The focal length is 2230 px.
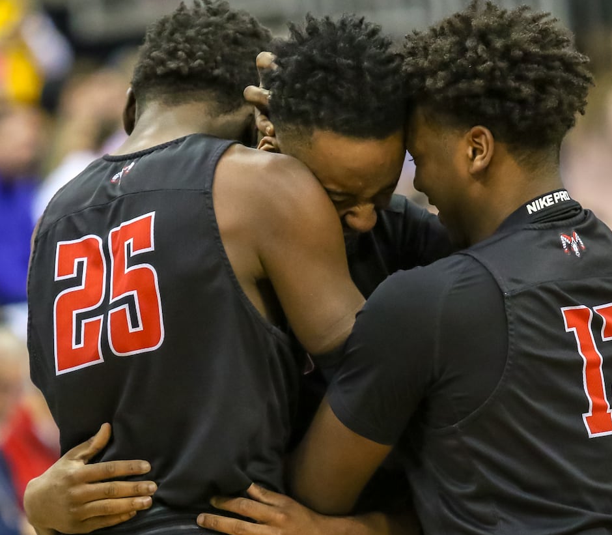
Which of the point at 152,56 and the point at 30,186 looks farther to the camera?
the point at 30,186

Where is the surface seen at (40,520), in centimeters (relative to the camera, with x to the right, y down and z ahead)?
(-61, 58, 511)

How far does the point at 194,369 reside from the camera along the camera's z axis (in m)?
4.70

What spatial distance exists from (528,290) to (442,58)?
536 millimetres

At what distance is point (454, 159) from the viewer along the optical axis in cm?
489

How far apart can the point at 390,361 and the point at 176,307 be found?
47cm

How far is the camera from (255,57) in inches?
211

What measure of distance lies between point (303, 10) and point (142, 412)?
515 inches

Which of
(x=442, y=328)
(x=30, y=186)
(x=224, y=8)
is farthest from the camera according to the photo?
(x=30, y=186)

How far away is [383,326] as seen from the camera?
4.60 meters

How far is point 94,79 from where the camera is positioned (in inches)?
592

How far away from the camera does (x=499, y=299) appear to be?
457 centimetres

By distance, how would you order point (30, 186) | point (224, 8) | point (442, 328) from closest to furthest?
point (442, 328) → point (224, 8) → point (30, 186)

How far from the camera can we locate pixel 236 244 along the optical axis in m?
4.71

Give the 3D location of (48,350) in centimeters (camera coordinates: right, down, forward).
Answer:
(-58, 19, 506)

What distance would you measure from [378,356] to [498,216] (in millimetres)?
500

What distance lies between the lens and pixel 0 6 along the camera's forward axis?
49.5ft

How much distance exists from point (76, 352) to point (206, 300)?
39 centimetres

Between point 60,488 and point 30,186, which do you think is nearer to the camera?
point 60,488

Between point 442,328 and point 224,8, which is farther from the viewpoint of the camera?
point 224,8

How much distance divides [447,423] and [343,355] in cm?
27

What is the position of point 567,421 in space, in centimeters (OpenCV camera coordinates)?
(54, 32, 462)

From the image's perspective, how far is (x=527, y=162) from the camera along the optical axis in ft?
16.0
